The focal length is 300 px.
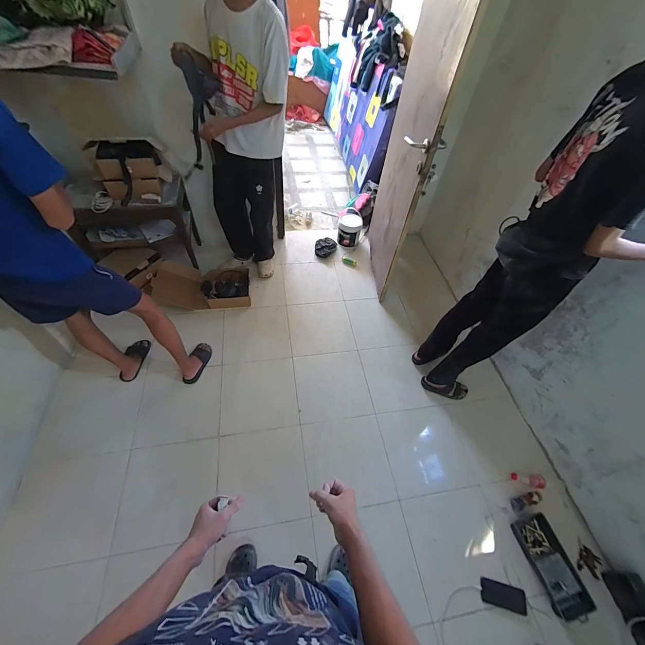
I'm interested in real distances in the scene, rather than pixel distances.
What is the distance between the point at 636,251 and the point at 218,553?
1700mm

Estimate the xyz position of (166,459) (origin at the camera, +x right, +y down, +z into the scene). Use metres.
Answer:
(-0.708, 0.623, 1.352)

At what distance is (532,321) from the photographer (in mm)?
1098

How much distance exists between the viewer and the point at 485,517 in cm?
123.0

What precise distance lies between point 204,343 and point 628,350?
184.5 centimetres

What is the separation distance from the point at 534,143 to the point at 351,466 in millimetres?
1650

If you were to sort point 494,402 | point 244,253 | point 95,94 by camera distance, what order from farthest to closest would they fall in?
point 244,253, point 494,402, point 95,94

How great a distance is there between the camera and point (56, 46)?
3.249 feet

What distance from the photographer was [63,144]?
4.429 feet

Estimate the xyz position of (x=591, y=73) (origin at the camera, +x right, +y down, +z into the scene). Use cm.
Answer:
(95.2, -87.9, 105.0)

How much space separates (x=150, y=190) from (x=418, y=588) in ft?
7.003

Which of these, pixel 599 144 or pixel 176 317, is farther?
pixel 176 317

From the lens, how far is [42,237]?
0.837m

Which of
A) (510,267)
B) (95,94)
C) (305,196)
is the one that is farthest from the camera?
(305,196)

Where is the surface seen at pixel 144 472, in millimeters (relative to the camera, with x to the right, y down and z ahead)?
(-786, 663, 1314)

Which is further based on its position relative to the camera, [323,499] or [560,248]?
[560,248]

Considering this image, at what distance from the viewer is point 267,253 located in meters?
1.955

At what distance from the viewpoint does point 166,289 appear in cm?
174.2

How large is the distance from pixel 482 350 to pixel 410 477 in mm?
647

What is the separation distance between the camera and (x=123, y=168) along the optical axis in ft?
4.660

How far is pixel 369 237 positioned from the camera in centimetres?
220.8

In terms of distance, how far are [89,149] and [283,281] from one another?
1.149 metres

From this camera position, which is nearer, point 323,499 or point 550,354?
point 323,499
